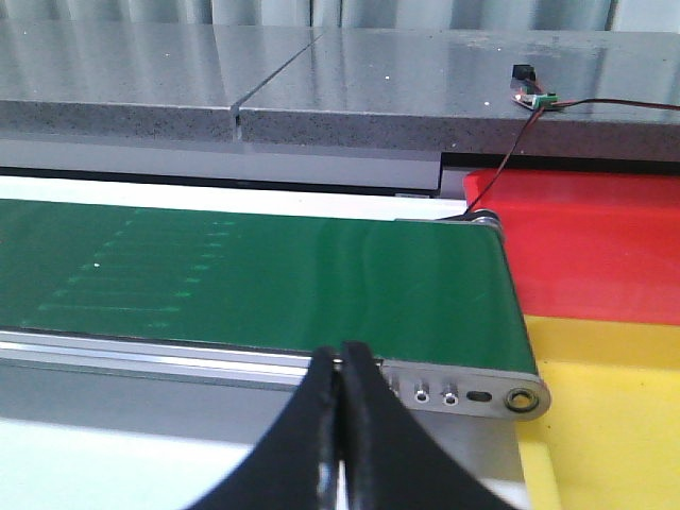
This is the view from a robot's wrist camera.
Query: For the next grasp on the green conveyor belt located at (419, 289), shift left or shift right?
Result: right
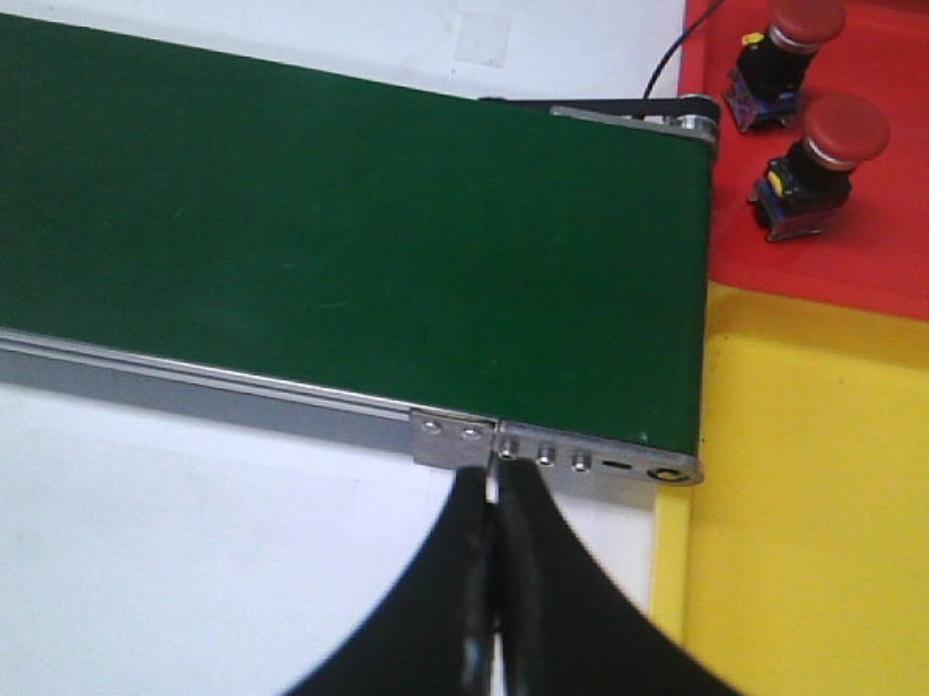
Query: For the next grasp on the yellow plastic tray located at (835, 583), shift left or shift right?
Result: right
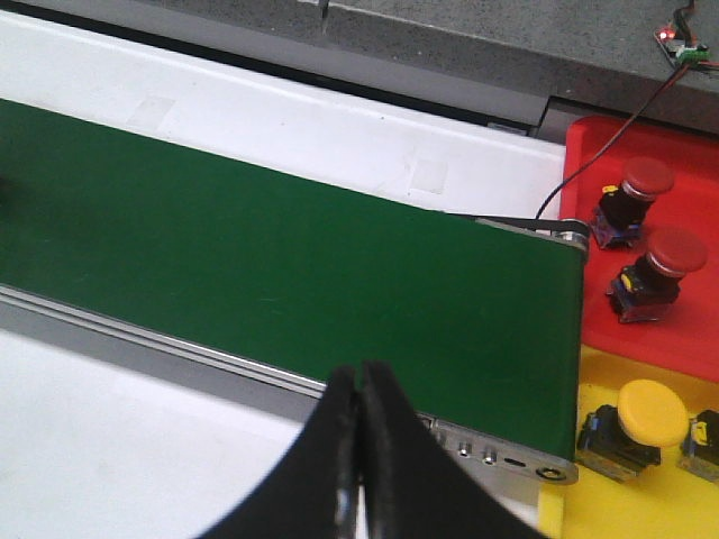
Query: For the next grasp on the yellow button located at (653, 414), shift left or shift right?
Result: right
